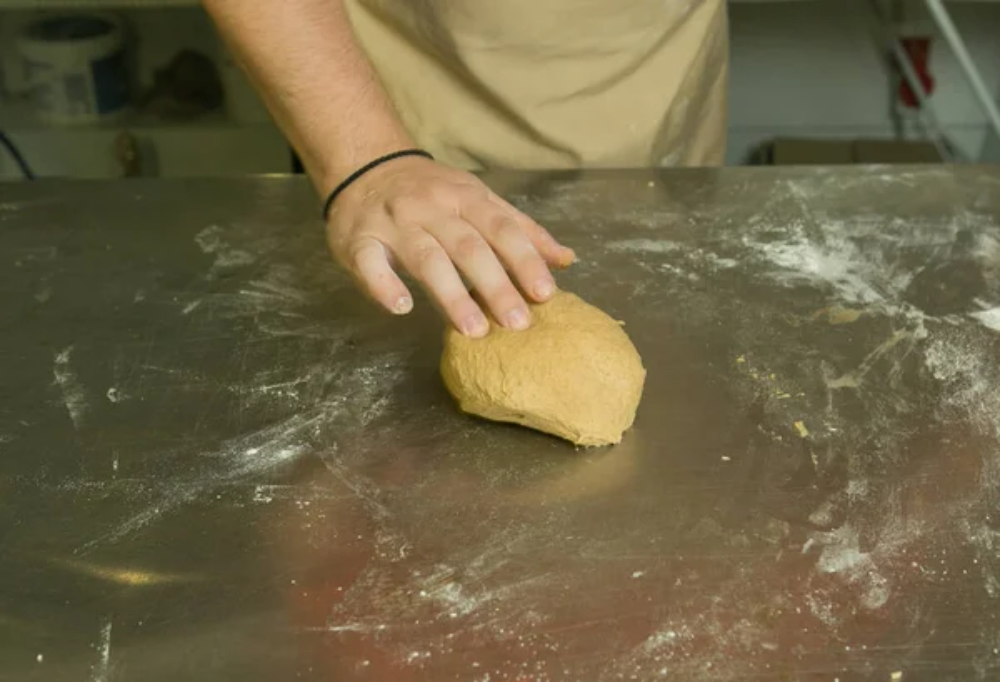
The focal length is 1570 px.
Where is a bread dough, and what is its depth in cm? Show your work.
Pixel: (550, 372)
Edge pixels: (442, 364), (644, 381)
Apparent size = sqrt((644 - 442)^2 + (381 - 364)^2) = 203 px
Physical size ≈ 14.0 cm
Distance from the camera = focal length * physical size / apparent size = 1570 * 14.0 / 203 = 108.3 cm
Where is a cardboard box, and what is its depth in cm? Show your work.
Pixel: (849, 152)
Edge pixels: (765, 152), (940, 155)
Apparent size = sqrt((940 - 765)^2 + (155 - 152)^2) = 175 px
Physical size ≈ 21.0 cm
Distance from the camera = focal length * physical size / apparent size = 1570 * 21.0 / 175 = 188.4 cm
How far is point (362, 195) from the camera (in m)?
1.148
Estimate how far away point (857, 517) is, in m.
1.052
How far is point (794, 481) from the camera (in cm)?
107.1
